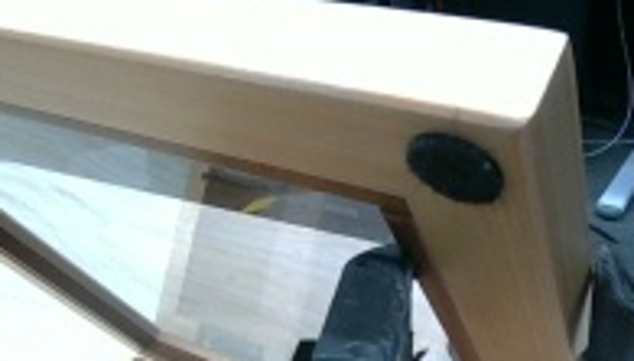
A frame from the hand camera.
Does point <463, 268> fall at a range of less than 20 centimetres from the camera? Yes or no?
Yes.
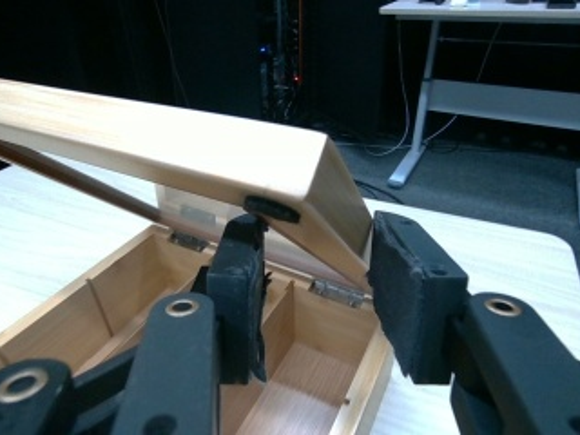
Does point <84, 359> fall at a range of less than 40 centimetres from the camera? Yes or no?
Yes.
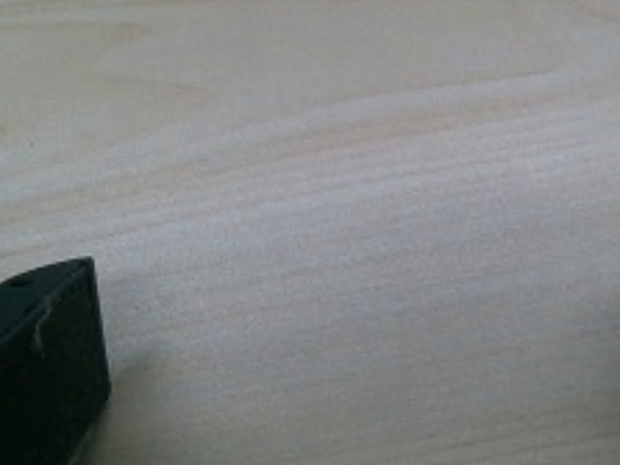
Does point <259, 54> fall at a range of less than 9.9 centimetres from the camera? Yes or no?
No.
